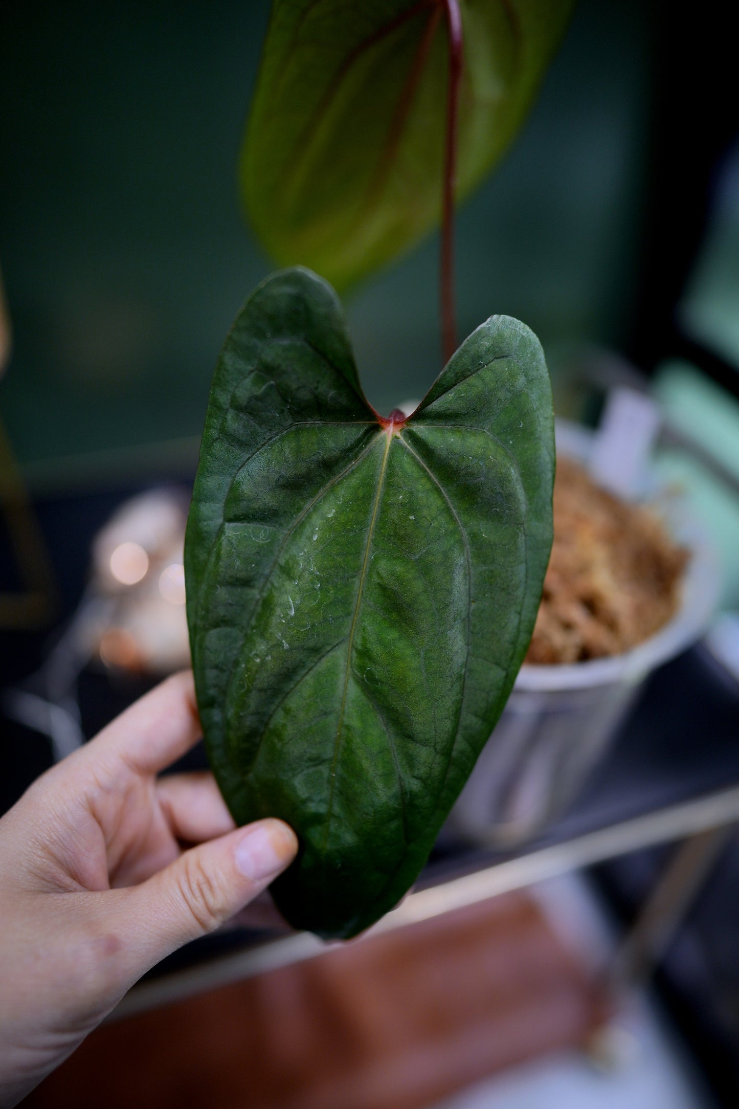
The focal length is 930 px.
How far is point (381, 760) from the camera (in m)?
0.232
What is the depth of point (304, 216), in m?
0.345
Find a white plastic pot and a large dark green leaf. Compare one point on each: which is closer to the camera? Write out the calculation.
White plastic pot: pixel (576, 702), depth ≈ 31.6 cm
Large dark green leaf: pixel (362, 585), depth ≈ 23.2 cm
Compare the depths: 23.2 < 31.6
Closer to the camera: large dark green leaf
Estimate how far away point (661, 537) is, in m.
0.396
